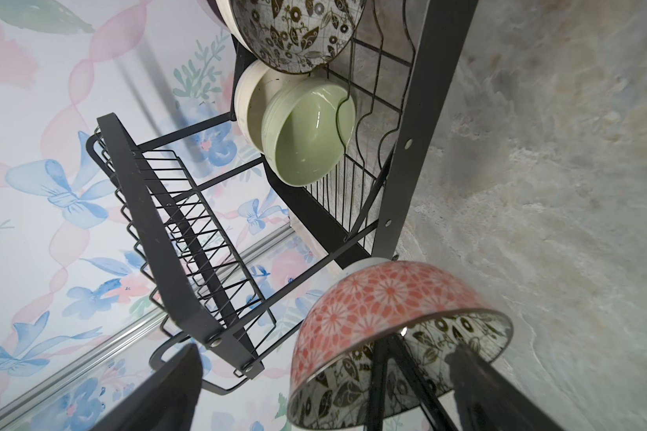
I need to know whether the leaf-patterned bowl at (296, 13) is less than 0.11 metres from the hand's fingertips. No.
